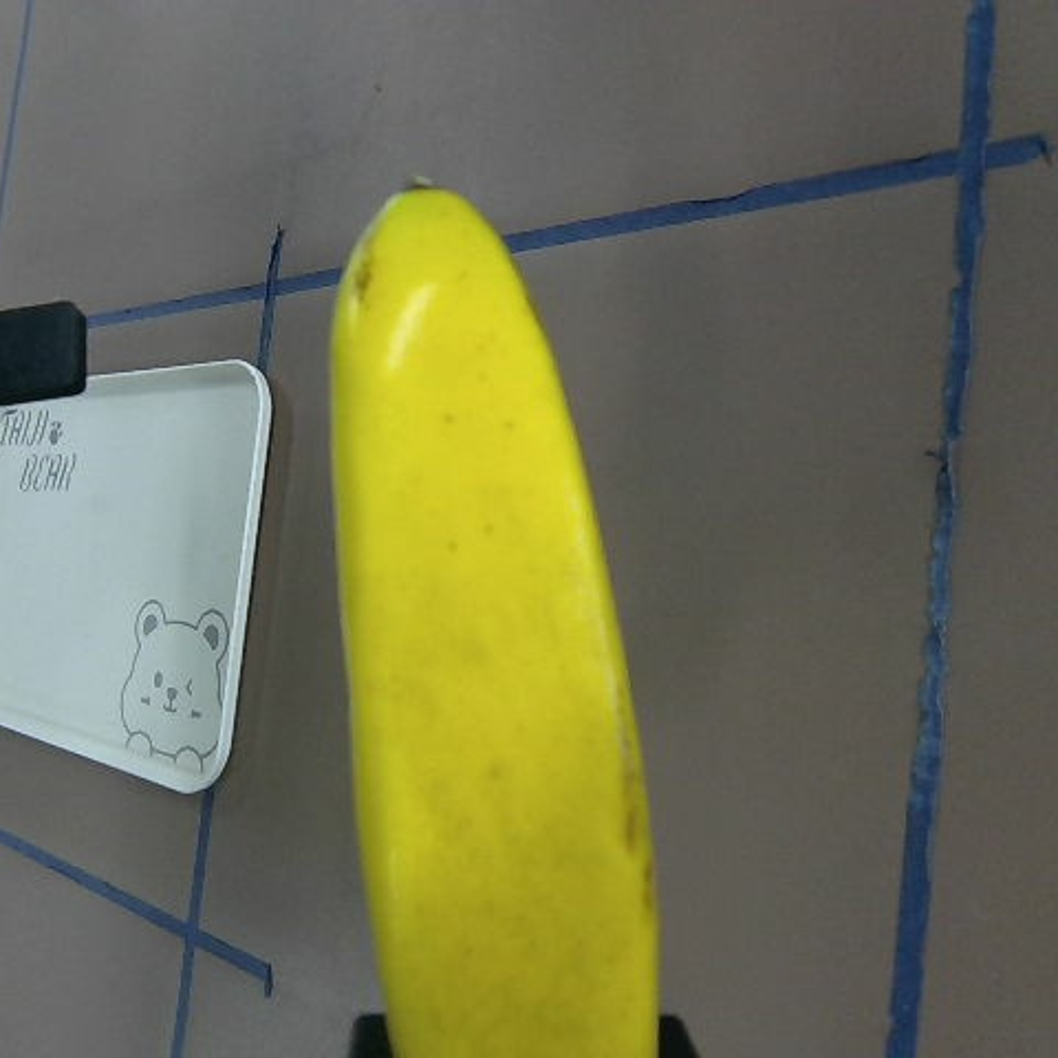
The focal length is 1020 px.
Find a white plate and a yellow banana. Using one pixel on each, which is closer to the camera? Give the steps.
White plate: pixel (111, 505), depth ≈ 73.0 cm
Yellow banana: pixel (499, 770), depth ≈ 11.8 cm
Depths: 11.8 < 73.0
Answer: yellow banana
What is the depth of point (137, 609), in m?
0.691
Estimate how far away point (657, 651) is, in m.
0.433
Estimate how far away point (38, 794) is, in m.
0.749
